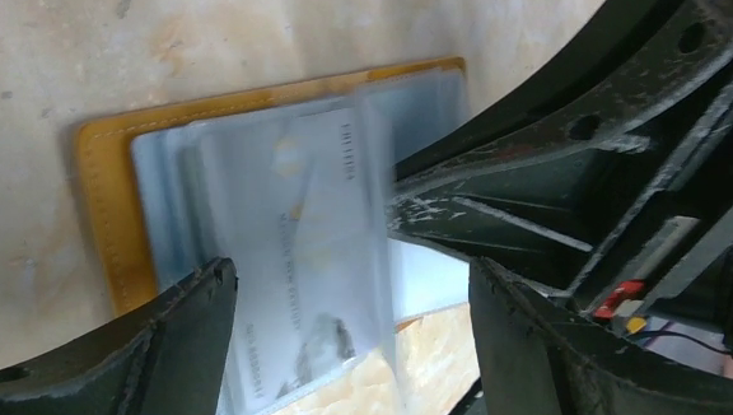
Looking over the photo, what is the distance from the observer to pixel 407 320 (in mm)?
230

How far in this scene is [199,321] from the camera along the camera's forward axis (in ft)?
0.374

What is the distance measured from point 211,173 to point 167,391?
63 mm

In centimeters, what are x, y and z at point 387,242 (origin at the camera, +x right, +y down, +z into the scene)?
(0.7, 1.2, 19.3)

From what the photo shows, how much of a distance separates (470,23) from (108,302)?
0.178 metres

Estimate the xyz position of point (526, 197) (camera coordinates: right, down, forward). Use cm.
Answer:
(5.2, -0.3, 18.0)

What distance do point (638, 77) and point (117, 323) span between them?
138mm

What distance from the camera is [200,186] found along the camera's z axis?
0.143 m

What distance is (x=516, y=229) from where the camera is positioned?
0.189 m

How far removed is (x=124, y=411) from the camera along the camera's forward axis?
0.255 ft

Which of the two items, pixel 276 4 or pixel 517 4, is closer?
pixel 276 4

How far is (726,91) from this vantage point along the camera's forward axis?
136mm

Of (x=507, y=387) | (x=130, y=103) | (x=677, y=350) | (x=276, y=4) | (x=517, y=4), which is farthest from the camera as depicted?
(x=677, y=350)

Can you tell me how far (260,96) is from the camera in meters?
0.163

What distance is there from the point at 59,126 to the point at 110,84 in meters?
0.016

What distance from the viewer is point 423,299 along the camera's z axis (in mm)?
224

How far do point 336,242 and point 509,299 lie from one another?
0.075 metres

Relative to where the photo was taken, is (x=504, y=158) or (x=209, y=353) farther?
(x=504, y=158)

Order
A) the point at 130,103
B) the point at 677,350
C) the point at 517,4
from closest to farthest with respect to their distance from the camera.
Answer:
the point at 130,103, the point at 517,4, the point at 677,350

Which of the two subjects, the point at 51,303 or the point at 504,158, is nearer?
the point at 51,303

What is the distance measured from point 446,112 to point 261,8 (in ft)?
0.285

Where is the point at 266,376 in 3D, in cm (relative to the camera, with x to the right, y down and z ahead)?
(-3.1, 5.1, 16.7)

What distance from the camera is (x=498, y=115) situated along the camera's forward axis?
0.576ft
